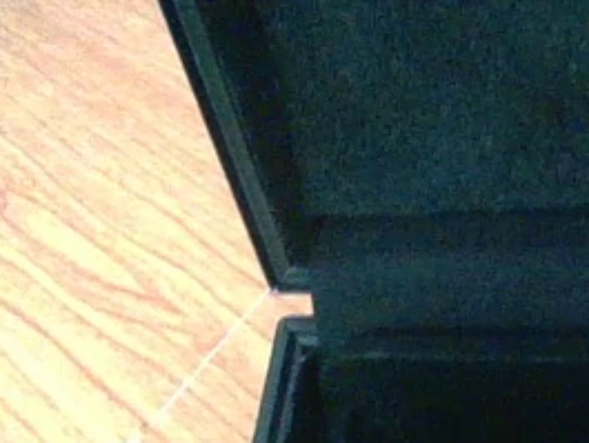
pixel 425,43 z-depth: 4.5 in
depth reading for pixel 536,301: 4.8 in
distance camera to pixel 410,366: 5.0 in
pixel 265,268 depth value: 5.4 in
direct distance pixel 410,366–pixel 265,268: 1.1 in
